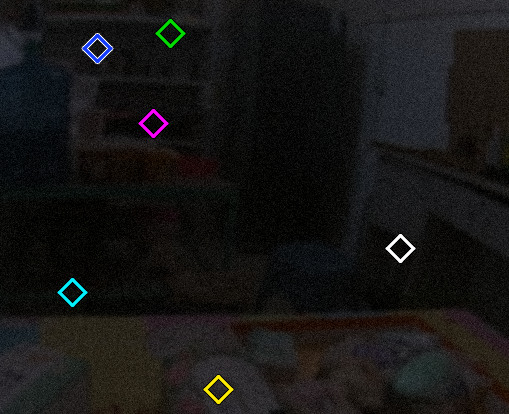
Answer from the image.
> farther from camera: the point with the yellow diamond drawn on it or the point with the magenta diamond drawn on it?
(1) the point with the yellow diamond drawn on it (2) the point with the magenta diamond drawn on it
2
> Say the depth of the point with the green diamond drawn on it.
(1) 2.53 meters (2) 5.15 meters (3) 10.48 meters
1
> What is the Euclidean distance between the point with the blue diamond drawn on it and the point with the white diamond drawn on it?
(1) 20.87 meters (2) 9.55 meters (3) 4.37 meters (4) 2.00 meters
4
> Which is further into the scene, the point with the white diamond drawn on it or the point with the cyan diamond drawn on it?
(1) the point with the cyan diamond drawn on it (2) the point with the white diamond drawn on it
2
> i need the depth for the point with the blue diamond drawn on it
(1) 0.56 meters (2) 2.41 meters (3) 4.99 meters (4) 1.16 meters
2
